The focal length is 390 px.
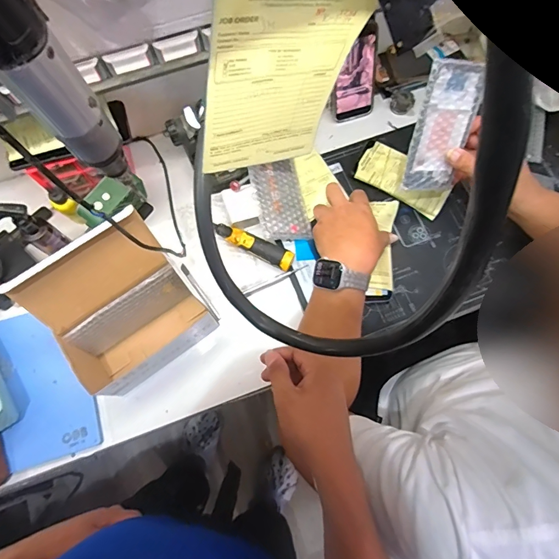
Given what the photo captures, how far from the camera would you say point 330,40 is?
0.263 m

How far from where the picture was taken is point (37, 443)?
54.7 centimetres

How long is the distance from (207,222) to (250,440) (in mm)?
1045

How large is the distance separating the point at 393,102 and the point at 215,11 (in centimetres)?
56.7

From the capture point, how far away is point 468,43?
73.1 centimetres

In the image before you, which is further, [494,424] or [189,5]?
[494,424]

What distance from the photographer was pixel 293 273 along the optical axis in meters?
0.630

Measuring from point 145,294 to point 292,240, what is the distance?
0.242 meters

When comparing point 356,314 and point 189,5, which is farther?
point 356,314

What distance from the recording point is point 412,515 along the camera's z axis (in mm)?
373

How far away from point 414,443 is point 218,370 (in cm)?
28.4

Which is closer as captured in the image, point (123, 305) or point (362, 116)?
point (123, 305)

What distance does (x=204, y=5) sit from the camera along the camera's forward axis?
0.212 m

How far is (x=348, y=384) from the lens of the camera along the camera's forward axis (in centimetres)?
52.1

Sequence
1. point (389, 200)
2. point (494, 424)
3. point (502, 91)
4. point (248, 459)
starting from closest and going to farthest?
1. point (502, 91)
2. point (494, 424)
3. point (389, 200)
4. point (248, 459)

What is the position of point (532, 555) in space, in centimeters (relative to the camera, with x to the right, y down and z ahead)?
(20.1, 21.9, 31.3)

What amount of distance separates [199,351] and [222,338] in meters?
0.039

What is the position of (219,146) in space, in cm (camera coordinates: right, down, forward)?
(-4.7, -10.3, 30.6)

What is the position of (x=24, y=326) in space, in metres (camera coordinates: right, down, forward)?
(-0.389, 0.072, 0.601)

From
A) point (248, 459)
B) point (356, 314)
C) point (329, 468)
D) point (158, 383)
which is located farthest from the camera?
point (248, 459)

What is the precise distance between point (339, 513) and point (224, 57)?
1.244ft

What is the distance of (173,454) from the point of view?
1235mm

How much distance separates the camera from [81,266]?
1.607 ft
